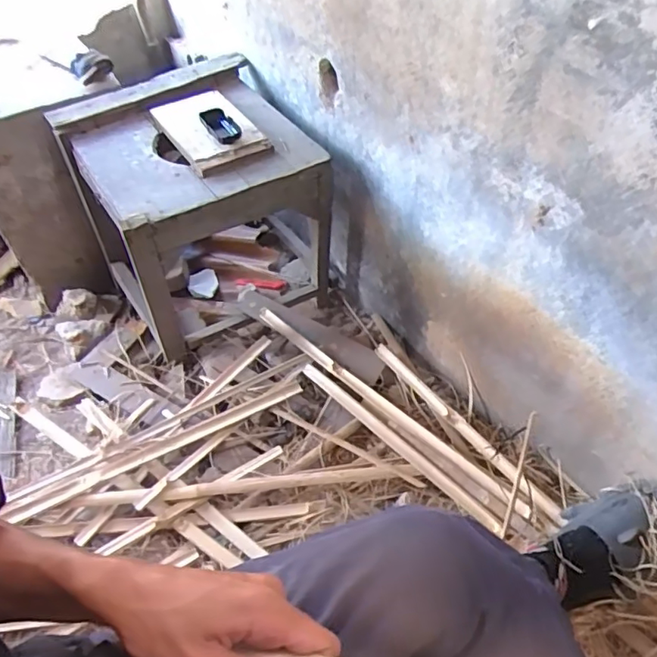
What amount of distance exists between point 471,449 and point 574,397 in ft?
0.821

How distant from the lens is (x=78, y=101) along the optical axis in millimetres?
1154

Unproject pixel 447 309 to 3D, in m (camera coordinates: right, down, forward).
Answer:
(0.238, -0.039, 1.114)

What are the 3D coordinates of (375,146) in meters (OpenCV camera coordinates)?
(0.089, -0.342, 1.048)

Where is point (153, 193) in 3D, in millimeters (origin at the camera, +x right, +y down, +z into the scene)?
(-316, -244, 1004)

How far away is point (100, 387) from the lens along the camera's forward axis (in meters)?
1.210

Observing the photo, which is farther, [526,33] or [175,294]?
[175,294]

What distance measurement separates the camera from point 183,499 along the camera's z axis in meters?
1.023

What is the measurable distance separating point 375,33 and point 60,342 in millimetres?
954

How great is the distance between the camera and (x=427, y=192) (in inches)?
39.35

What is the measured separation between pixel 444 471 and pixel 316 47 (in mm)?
844

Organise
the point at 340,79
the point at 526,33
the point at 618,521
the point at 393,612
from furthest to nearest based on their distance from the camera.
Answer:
the point at 340,79, the point at 618,521, the point at 526,33, the point at 393,612

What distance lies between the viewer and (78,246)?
1.308 meters

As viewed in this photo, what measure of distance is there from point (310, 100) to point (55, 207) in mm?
618

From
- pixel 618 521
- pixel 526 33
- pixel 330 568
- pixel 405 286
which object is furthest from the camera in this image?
pixel 405 286

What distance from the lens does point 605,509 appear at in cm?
86.5

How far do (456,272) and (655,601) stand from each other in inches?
23.46

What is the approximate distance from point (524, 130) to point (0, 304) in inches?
49.95

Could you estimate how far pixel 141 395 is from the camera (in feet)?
3.950

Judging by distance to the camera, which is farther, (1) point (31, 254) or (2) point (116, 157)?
(1) point (31, 254)

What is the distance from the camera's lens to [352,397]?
1.173 m

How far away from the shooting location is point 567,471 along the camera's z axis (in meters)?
1.028

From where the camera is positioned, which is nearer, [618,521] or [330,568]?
[330,568]
